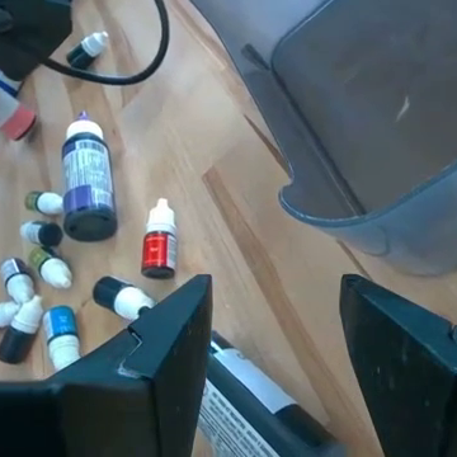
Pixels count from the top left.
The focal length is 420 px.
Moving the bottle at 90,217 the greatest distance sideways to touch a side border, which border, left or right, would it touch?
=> Right.
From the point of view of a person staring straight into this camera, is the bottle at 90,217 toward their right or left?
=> Right.
